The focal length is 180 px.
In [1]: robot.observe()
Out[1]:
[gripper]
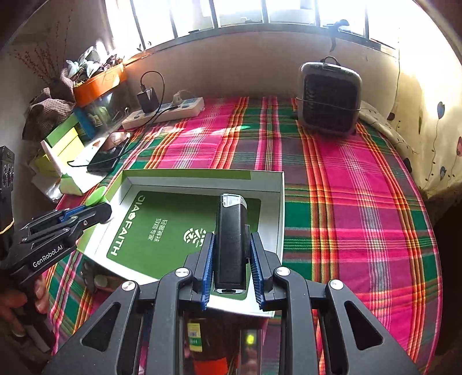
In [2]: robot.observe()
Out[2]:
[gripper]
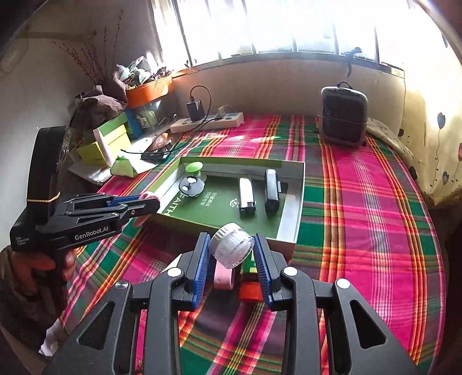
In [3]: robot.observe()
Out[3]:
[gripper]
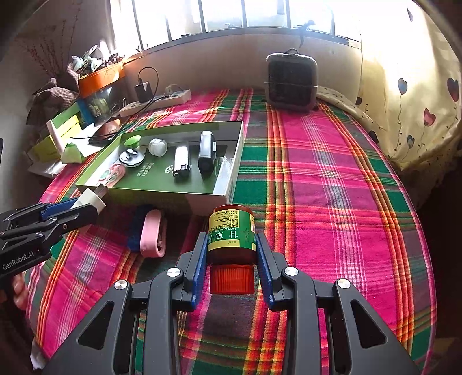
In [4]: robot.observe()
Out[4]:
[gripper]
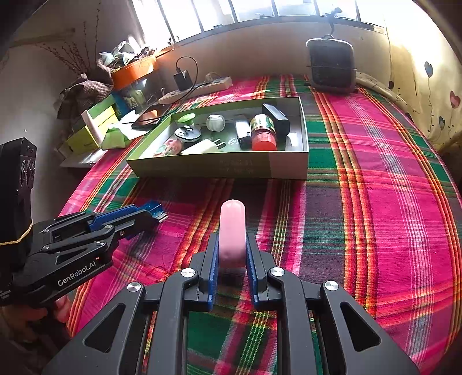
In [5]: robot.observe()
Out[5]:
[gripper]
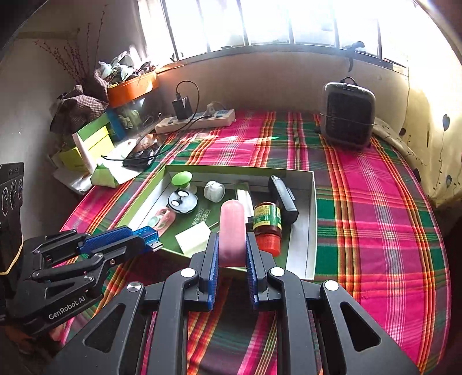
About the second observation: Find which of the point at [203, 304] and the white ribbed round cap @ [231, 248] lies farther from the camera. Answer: the point at [203, 304]
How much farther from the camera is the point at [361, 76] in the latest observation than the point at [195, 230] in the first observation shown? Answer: 11.9 cm
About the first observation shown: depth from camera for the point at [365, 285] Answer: around 12.4 cm
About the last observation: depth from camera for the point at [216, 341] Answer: around 12.7 cm
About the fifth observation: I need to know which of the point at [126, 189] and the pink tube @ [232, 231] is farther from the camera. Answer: the point at [126, 189]
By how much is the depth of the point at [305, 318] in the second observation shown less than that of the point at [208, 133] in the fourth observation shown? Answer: 23.3 cm
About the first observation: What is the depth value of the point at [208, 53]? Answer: around 39.7 cm
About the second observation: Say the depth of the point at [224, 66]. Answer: around 53.1 cm
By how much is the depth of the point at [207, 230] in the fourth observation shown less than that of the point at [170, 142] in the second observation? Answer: 33.1 cm
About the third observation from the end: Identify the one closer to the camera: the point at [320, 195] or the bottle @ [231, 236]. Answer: the bottle @ [231, 236]
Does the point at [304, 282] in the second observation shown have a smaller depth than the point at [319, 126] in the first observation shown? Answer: yes
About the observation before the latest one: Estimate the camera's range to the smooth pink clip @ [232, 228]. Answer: around 11.7 cm
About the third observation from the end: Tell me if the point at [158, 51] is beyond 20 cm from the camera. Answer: yes
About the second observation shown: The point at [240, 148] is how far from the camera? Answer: around 39.6 cm
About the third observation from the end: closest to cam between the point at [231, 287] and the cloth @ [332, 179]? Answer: the point at [231, 287]
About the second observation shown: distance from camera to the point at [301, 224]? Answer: around 22.2 cm
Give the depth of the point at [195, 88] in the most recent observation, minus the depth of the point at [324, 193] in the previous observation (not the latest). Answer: 41.1 cm
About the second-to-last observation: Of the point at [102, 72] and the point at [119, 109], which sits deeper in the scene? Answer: the point at [119, 109]
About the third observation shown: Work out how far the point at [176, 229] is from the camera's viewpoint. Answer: around 17.7 cm
